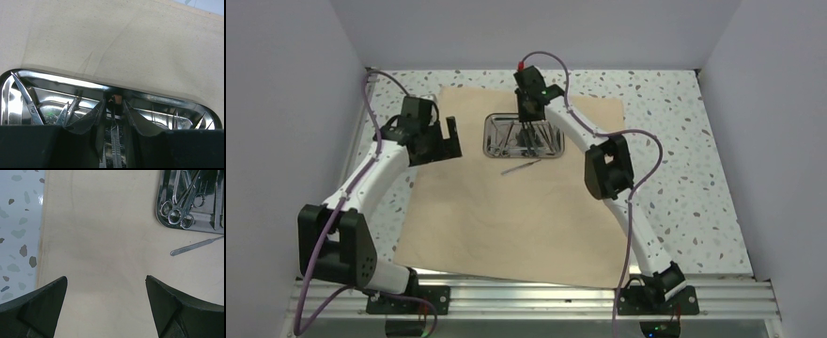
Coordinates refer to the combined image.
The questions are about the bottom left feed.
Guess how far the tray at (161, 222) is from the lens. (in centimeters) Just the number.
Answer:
25.0
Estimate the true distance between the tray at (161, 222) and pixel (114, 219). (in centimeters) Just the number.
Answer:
8.6
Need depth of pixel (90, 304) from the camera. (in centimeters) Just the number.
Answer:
27.4
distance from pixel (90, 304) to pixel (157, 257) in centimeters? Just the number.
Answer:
16.4
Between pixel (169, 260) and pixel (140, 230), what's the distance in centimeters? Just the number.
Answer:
9.1
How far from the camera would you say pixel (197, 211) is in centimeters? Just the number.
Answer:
26.1
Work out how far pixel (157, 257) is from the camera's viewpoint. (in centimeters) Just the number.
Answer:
27.5
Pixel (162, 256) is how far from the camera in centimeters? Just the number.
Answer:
27.6
